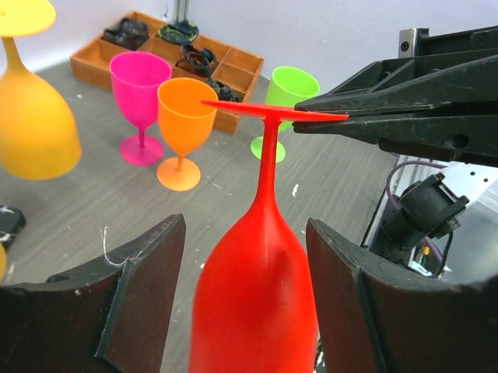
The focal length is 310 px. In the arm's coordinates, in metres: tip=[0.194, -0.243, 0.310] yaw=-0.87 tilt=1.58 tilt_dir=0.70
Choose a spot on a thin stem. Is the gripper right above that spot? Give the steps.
Thin stem: at (14, 64)
Where the gripper would land: (237, 238)
Offset right in the picture ≈ -0.194 m
Offset up in the picture ≈ 0.168 m
Picture right, in the arm's axes = (cos(yaw), sin(yaw)) = (cos(-0.87), sin(-0.87)) = (0.645, -0.764)
Picture up, in the arm's axes = (-sin(yaw), cos(yaw)) = (0.764, 0.645)
Move = offset right × picture right + offset up × picture up = -0.194 × (0.645, -0.764) + 0.168 × (0.764, 0.645) = (0.003, 0.257) m
New position = tip + move = (0.194, -0.243) + (0.003, 0.257) = (0.197, 0.014) m
Distance to move = √(0.003² + 0.257²) = 0.257 m
Lined up (within 0.02 m)? 0.257 ≥ 0.02, so no
